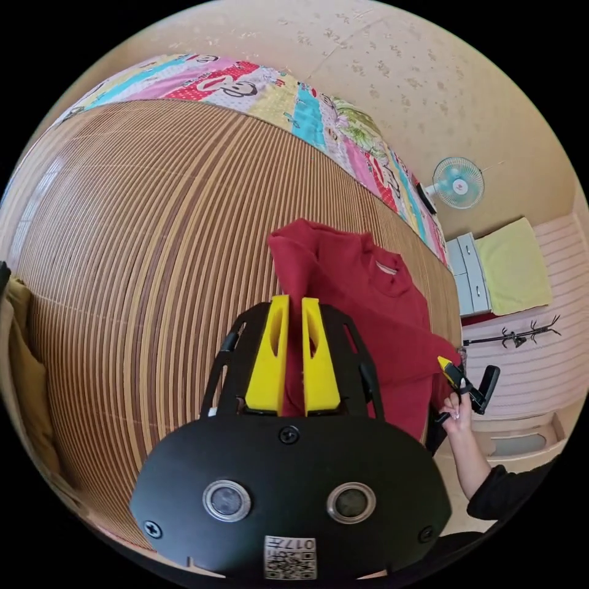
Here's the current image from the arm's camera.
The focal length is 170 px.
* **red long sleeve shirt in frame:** Yes
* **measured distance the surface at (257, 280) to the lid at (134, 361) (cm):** No lid visible
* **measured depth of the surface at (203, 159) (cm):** 18
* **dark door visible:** No
